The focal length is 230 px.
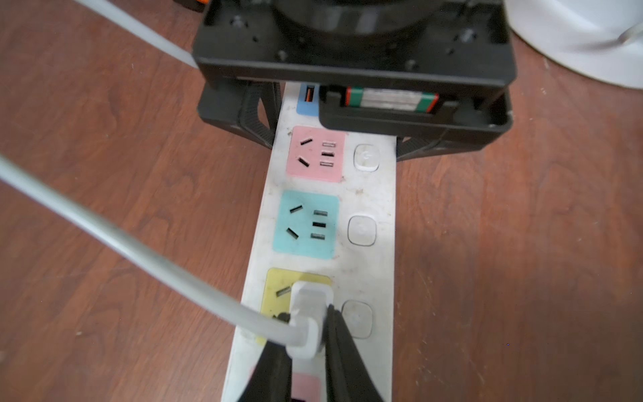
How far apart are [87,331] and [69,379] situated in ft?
0.08

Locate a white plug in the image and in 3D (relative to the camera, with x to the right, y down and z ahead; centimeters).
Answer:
(310, 302), at (-0.1, 3.7, 8.6)

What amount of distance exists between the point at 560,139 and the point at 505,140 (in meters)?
0.04

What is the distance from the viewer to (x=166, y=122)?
0.18 m

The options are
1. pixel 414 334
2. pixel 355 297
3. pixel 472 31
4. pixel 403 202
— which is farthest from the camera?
pixel 403 202

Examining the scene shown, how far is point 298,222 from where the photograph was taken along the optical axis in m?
0.12

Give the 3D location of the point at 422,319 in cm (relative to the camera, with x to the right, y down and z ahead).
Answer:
(6.6, 6.8, 13.7)

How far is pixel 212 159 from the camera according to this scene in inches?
6.77

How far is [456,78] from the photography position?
67 mm

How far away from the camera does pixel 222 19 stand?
0.259ft

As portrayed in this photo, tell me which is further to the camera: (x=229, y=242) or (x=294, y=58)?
(x=229, y=242)

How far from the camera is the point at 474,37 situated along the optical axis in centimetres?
7.1

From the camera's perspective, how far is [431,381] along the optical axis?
0.13 m

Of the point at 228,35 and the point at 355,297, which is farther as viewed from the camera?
the point at 355,297

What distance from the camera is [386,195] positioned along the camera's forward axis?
0.414ft

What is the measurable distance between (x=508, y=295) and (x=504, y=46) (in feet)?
0.45

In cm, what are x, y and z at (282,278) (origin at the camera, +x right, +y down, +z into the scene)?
(-1.6, 3.7, 11.4)

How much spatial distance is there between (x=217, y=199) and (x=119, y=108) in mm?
120
